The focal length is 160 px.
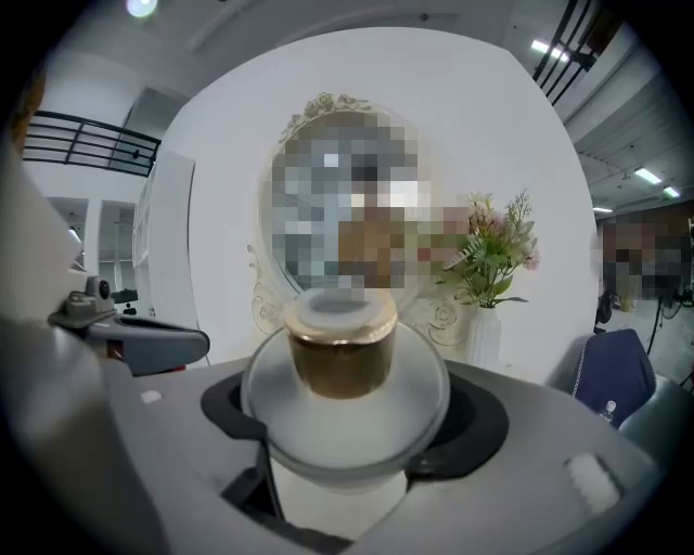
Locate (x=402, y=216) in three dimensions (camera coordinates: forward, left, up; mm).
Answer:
(350, -122, 134)

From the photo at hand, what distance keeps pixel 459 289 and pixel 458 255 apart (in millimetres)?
155

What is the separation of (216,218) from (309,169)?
0.488 m

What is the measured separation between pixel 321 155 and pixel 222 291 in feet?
2.077

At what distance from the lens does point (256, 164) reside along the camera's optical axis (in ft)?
1.519

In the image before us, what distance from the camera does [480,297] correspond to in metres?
0.236

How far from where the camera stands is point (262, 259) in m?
0.476

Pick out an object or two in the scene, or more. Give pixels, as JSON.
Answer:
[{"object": "small container", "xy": [343, 364]}]

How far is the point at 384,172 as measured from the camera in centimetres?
36.4

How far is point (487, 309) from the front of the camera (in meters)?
0.231

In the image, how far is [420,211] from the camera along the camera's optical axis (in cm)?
33.1

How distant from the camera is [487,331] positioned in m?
0.229

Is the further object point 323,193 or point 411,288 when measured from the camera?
point 323,193

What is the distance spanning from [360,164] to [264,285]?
456 millimetres

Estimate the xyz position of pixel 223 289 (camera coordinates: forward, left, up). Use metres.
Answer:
(0.577, 0.515, -0.061)

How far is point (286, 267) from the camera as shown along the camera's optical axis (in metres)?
0.485

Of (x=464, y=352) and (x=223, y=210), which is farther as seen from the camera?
(x=223, y=210)

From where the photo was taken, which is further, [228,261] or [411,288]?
[228,261]
